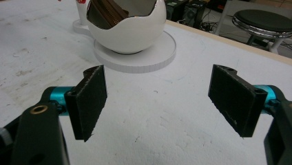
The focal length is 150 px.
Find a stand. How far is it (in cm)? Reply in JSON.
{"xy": [138, 58], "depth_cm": 26.6}
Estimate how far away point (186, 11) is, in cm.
158.0
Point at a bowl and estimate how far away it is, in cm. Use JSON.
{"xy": [127, 31], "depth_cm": 21.0}
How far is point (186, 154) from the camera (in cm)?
16.2
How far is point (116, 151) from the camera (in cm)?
16.0
